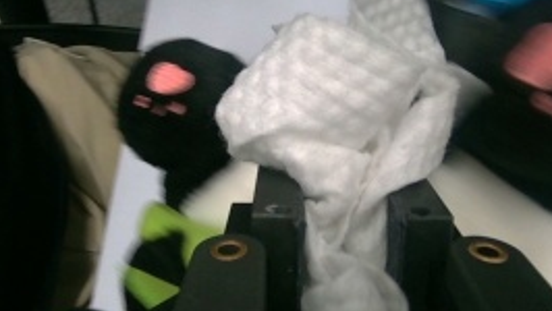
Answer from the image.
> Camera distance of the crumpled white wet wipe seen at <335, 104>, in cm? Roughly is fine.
about 8 centimetres
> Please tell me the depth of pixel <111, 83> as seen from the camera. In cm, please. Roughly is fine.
about 36 centimetres
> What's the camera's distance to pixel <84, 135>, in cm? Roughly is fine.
about 34 centimetres
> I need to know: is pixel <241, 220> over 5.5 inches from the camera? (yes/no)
no
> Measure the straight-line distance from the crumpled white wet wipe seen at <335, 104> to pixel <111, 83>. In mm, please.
about 317 millimetres
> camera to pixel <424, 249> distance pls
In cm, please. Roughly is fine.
about 7 centimetres
